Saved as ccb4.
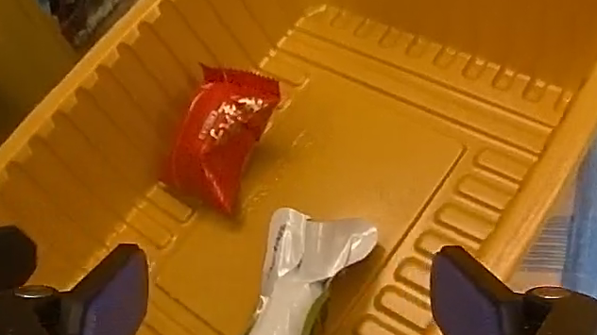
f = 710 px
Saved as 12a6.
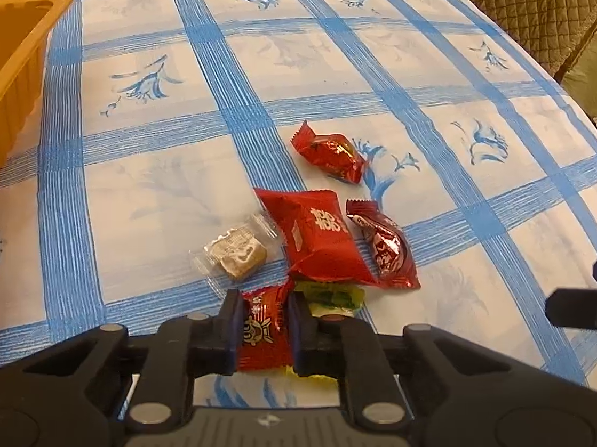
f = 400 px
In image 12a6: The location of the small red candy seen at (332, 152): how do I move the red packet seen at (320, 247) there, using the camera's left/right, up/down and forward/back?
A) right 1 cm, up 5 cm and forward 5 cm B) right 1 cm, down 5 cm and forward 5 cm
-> A) right 1 cm, up 5 cm and forward 5 cm
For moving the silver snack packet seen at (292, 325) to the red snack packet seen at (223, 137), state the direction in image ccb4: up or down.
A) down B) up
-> B) up
